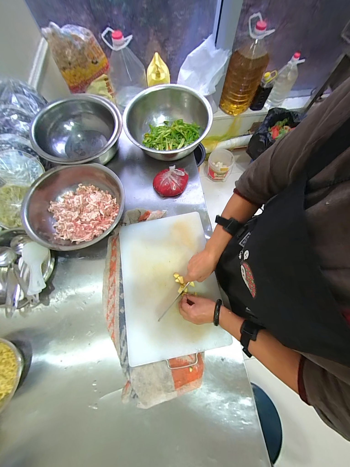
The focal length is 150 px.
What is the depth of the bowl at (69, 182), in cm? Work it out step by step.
Edge pixels: (21, 207), (124, 207)
Actual size ~ 39.3 cm
Size in the image = 124 - 21 = 103 px
Distance = focal length * actual size / size in the image = 150 * 39.3 / 103 = 57.2 cm
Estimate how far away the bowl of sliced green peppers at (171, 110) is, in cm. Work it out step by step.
Edge pixels: (122, 119), (213, 119)
Actual size ~ 39.6 cm
Size in the image = 213 - 122 = 91 px
Distance = focal length * actual size / size in the image = 150 * 39.6 / 91 = 65.3 cm
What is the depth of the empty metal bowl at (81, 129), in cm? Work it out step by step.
Edge pixels: (30, 128), (122, 128)
Actual size ~ 40.5 cm
Size in the image = 122 - 30 = 92 px
Distance = focal length * actual size / size in the image = 150 * 40.5 / 92 = 66.0 cm
